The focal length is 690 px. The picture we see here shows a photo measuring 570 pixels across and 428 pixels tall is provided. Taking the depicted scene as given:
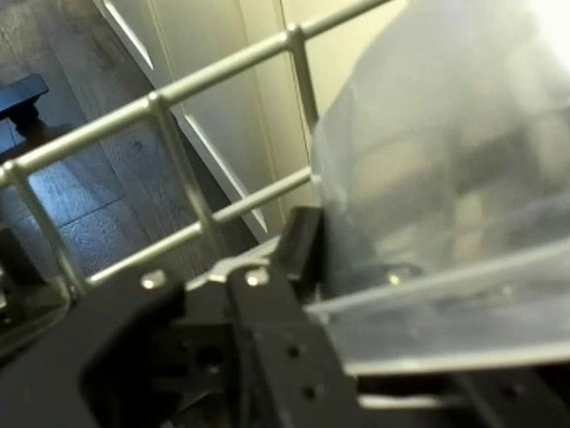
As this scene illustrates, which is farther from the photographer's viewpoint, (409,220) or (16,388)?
(409,220)

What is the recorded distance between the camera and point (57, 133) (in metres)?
1.318

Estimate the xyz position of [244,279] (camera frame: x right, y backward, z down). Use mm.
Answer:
(-8, -128, 12)

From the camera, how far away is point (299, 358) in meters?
0.099

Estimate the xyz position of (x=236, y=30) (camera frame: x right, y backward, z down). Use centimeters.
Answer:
(-4.0, -55.9, -15.1)

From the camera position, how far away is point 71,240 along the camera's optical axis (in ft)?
3.688

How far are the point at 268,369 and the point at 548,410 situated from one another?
3.5cm

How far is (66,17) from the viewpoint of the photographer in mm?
1609

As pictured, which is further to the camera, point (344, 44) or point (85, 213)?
point (85, 213)

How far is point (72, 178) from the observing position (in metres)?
1.227

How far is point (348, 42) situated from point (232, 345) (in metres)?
0.307

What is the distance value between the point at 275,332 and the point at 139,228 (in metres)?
1.042

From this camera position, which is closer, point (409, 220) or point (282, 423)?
point (282, 423)

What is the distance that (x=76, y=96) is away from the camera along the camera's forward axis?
4.563 feet

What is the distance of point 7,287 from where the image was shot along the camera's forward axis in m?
0.172

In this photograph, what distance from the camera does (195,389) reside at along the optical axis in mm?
124

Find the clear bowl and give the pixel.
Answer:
(534,137)

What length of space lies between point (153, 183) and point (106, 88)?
1.067 feet
